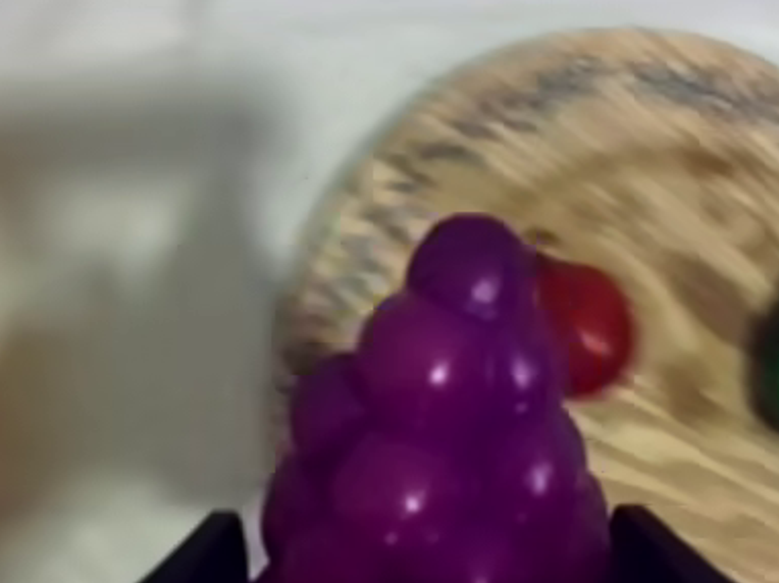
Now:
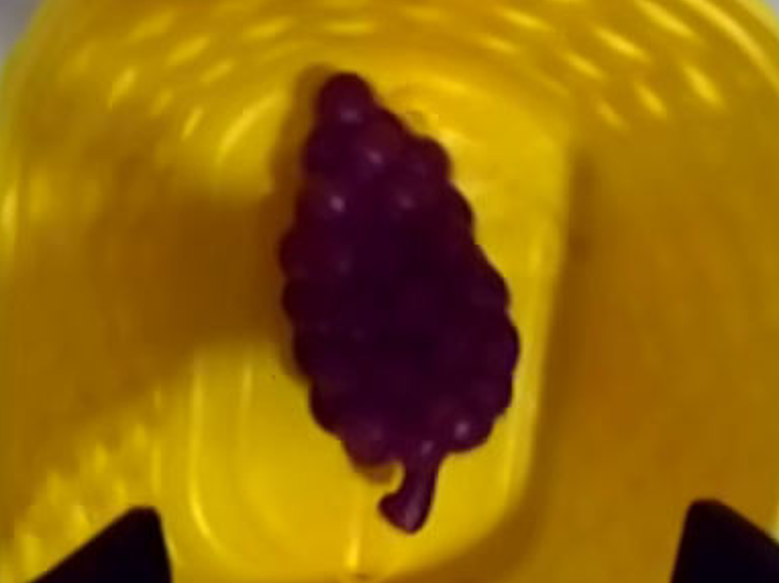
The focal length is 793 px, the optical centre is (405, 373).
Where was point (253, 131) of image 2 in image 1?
out of view
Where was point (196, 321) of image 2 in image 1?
out of view
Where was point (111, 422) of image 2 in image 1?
out of view
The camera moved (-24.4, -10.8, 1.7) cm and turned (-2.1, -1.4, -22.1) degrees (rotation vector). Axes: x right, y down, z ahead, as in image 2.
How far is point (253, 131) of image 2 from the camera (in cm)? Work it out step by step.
Same point in image 1: out of view, so can't triangulate
Depth by eye ≈ 25.0 cm
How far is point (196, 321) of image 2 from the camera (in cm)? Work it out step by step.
Same point in image 1: out of view, so can't triangulate
Depth by eye ≈ 26.3 cm
